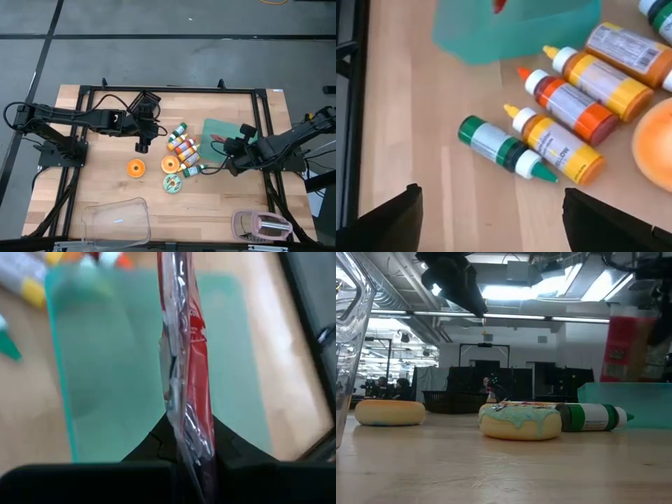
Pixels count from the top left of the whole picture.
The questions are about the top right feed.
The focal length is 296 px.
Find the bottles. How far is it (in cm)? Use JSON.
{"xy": [570, 109], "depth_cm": 28.2}
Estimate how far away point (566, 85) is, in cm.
29.2
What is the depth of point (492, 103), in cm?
36.9
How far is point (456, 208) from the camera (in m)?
0.35
